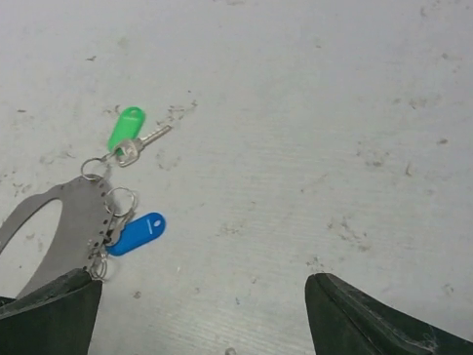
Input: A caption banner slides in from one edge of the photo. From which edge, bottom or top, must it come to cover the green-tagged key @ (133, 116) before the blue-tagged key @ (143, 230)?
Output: Top.
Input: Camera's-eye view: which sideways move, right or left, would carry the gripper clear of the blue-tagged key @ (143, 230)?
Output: Right.
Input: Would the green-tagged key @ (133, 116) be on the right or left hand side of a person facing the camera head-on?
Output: Right.
